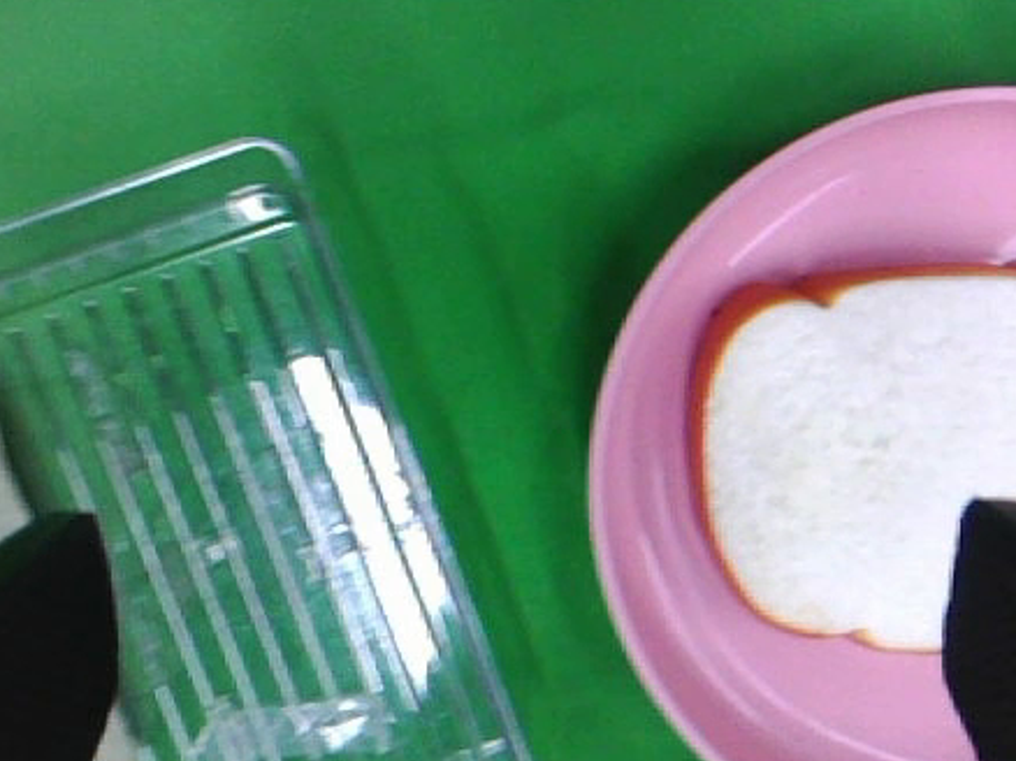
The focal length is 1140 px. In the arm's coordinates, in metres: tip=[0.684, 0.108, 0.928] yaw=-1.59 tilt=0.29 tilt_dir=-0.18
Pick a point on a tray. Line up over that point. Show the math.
Tray: at (154, 330)
Going straight down, the gripper lands at: (481, 340)
Error right in the picture ~ -0.090 m
Error up in the picture ~ 0.001 m
Picture right, in the arm's axes = (cos(yaw), sin(yaw)) = (cos(-1.59), sin(-1.59)) = (-0.019, -1.000)
Picture up, in the arm's axes = (-sin(yaw), cos(yaw)) = (1.000, -0.019)
Move = error right * picture right + error up * picture up = -0.090 * (-0.019, -1.000) + 0.001 * (1.000, -0.019) = (0.003, 0.090) m
Goal = tip + move = (0.684, 0.108) + (0.003, 0.090) = (0.687, 0.198) m
Distance to move = sqrt(0.003**2 + 0.090**2) = 0.090 m
Already lined up (within 0.02 m)? 0.090 >= 0.02, so no
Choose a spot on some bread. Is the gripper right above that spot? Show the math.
Bread: at (871, 400)
Going straight down, the gripper lands at: (481, 340)
Error right in the picture ~ 0.103 m
Error up in the picture ~ -0.012 m
Picture right, in the arm's axes = (cos(yaw), sin(yaw)) = (cos(-1.59), sin(-1.59)) = (-0.019, -1.000)
Picture up, in the arm's axes = (-sin(yaw), cos(yaw)) = (1.000, -0.019)
Move = error right * picture right + error up * picture up = 0.103 * (-0.019, -1.000) + (-0.012) * (1.000, -0.019) = (-0.014, -0.103) m
Goal = tip + move = (0.684, 0.108) + (-0.014, -0.103) = (0.670, 0.005) m
Distance to move = sqrt((-0.014)**2 + (-0.103)**2) = 0.104 m
Lined up (within 0.02 m)? 0.104 >= 0.02, so no
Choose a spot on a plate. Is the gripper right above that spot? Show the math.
Plate: at (840, 731)
Going straight down, the gripper lands at: (481, 340)
Error right in the picture ~ 0.101 m
Error up in the picture ~ -0.106 m
Picture right, in the arm's axes = (cos(yaw), sin(yaw)) = (cos(-1.59), sin(-1.59)) = (-0.019, -1.000)
Picture up, in the arm's axes = (-sin(yaw), cos(yaw)) = (1.000, -0.019)
Move = error right * picture right + error up * picture up = 0.101 * (-0.019, -1.000) + (-0.106) * (1.000, -0.019) = (-0.108, -0.099) m
Goal = tip + move = (0.684, 0.108) + (-0.108, -0.099) = (0.576, 0.009) m
Distance to move = sqrt((-0.108)**2 + (-0.099)**2) = 0.147 m
Lined up (within 0.02 m)? 0.147 >= 0.02, so no
